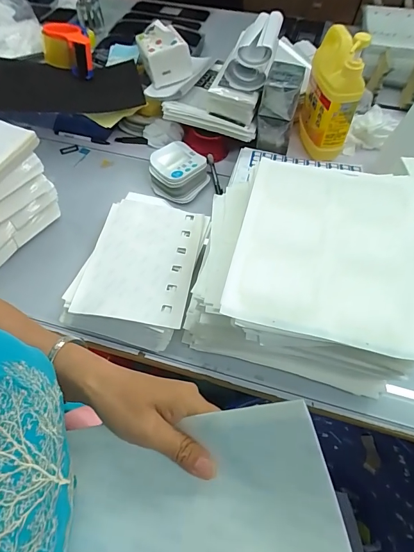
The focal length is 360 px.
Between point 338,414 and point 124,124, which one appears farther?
point 124,124

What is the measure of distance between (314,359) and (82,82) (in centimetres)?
71.9

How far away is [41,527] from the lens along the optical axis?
21.7 cm

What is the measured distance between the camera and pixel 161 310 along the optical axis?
0.541 meters

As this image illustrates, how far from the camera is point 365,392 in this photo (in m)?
0.512

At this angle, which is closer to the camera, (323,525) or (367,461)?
(323,525)

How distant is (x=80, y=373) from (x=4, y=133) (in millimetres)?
447

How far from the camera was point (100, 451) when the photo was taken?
30.6 cm

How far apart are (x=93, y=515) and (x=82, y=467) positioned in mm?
36

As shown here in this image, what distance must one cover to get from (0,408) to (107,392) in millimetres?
82

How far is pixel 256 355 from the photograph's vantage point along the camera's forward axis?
529mm

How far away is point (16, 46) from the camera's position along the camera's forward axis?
799mm

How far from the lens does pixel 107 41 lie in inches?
34.98

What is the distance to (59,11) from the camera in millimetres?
1017

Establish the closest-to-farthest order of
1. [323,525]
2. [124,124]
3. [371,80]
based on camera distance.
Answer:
[323,525] → [124,124] → [371,80]

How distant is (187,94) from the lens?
2.302 feet

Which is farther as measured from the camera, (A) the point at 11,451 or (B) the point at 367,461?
(B) the point at 367,461

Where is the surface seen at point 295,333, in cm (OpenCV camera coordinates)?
(9.5, 6.2, 39.3)

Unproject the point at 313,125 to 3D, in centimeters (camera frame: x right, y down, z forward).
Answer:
(21.3, -30.2, 73.2)

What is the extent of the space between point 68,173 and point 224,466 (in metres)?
0.668

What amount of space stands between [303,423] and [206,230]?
1.368 feet

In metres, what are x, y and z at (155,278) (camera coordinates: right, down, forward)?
(-0.081, 0.004, 0.570)

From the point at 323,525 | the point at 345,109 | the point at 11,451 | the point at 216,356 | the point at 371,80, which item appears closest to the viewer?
the point at 11,451
